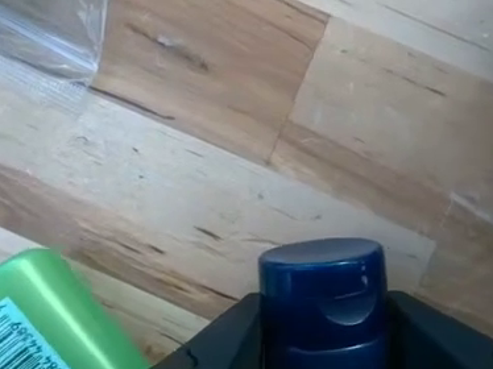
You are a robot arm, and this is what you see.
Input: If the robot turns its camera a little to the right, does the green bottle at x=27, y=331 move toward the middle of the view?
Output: no
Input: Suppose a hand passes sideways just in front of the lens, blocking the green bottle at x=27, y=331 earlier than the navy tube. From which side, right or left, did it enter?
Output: left
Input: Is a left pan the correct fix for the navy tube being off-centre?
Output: no
